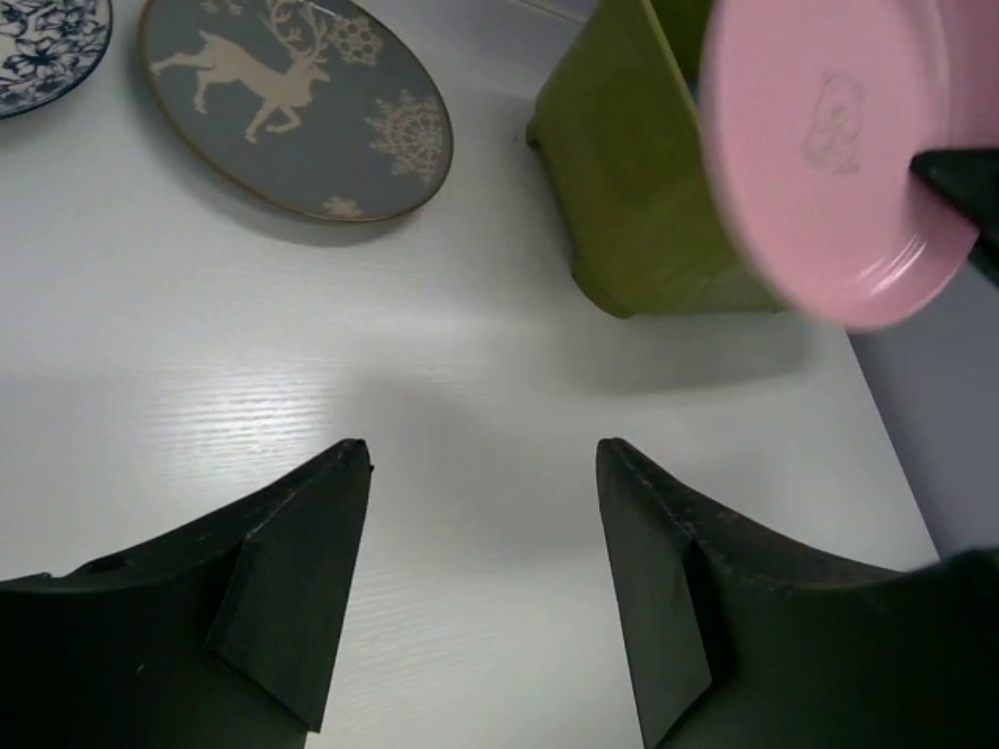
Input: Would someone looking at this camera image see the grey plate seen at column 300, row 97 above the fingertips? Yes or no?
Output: Yes
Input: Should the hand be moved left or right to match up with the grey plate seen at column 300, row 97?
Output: left
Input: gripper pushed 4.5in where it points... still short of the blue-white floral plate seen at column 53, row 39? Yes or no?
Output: Yes
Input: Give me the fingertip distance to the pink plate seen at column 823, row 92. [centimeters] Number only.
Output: 25.3
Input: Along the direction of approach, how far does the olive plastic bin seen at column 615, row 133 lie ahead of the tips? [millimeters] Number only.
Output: 343
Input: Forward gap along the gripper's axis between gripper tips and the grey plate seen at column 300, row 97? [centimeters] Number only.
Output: 34.2
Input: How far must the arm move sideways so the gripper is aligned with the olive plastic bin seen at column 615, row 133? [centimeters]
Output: 9.0 right
